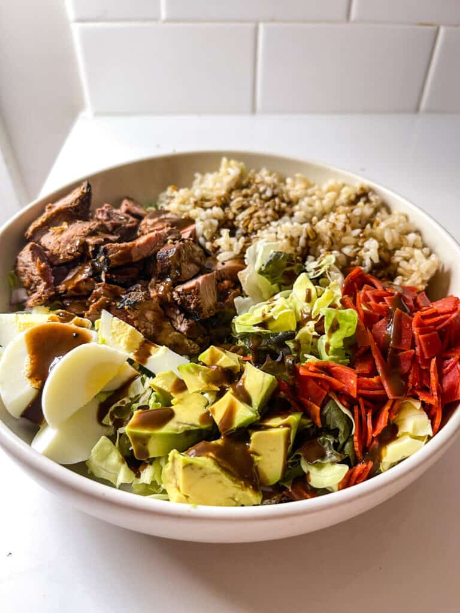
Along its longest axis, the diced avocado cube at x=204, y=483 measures 0.040 metres.
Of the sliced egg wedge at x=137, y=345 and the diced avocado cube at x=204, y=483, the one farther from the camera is the sliced egg wedge.
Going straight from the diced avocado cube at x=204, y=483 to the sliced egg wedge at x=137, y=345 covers 0.086 metres.
